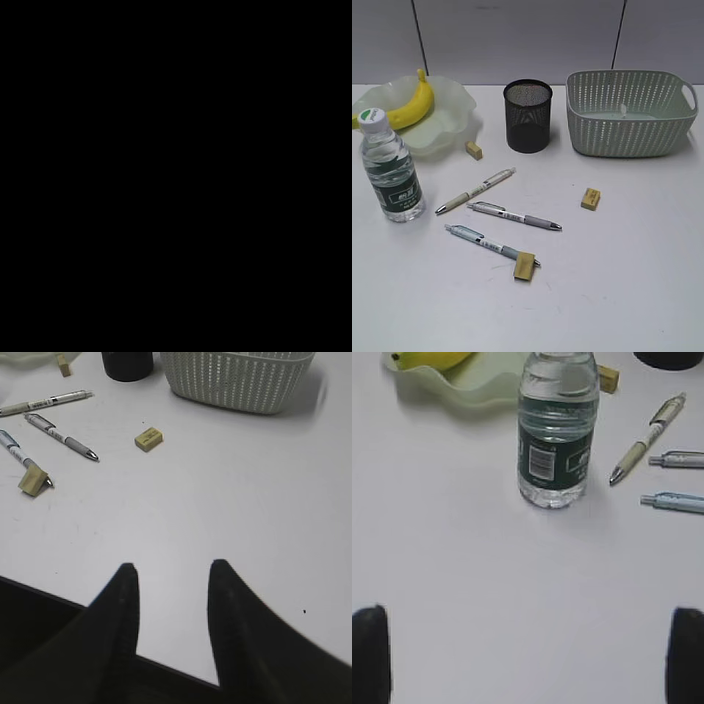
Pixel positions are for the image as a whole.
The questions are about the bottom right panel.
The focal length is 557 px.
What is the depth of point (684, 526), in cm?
45.2
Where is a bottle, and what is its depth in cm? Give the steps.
Pixel: (559, 416)
Endpoints: (518, 393), (597, 407)
Size in pixels = sqrt((597 - 518)^2 + (407 - 393)^2) = 80 px
Real size ≈ 5.7 cm
Distance = focal length * real size / size in pixels = 557 * 5.7 / 80 = 39.7 cm
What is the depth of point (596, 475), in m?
0.489
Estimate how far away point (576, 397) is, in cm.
38.2
